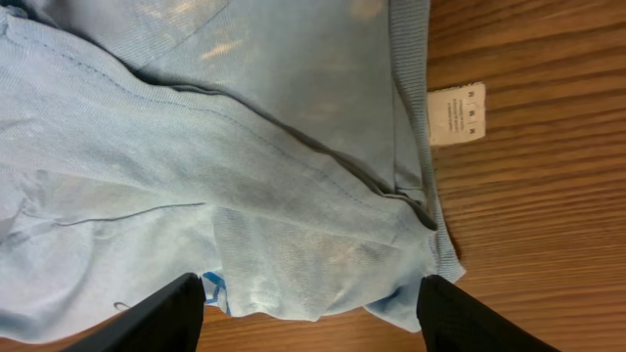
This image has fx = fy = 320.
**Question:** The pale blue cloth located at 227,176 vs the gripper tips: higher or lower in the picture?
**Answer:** In the picture, the pale blue cloth located at 227,176 appears higher than the gripper tips.

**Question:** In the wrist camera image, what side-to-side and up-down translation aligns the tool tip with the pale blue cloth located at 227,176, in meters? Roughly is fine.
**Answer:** About 0.04 m left and 0.00 m up.

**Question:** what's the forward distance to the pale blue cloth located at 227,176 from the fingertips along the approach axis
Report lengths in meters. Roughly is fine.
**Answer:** 0.08 m forward.

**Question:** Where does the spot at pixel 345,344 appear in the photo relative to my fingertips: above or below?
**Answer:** In the photo, the spot at pixel 345,344 is below the fingertips.

